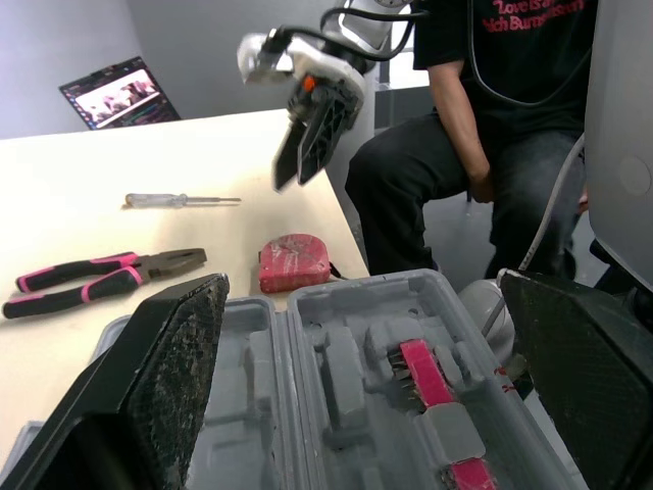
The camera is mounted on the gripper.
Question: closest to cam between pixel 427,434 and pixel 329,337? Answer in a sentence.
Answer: Pixel 427,434 is nearer.

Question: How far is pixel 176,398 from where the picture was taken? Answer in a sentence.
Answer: I'd estimate 6.8 centimeters.

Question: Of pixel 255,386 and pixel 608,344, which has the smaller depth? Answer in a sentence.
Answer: The closer one is pixel 608,344.

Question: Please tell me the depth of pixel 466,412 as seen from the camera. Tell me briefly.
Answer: Somewhere near 20.9 centimeters.

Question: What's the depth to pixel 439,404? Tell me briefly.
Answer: Close to 21.2 centimeters.

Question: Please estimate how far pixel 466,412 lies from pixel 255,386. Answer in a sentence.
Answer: My estimate is 11.7 centimeters.

